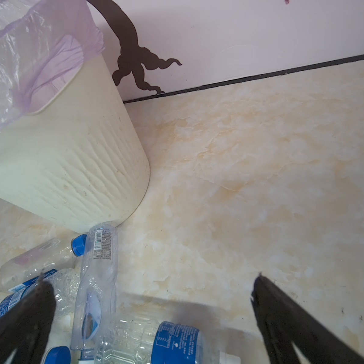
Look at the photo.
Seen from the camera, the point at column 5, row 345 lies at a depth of 0.060 meters.
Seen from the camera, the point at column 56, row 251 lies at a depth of 0.329 meters.
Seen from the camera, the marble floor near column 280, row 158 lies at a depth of 0.372 meters.
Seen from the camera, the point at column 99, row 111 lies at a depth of 0.237 meters.
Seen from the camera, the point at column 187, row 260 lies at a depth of 0.321 meters.
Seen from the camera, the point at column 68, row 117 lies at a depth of 0.198 meters.
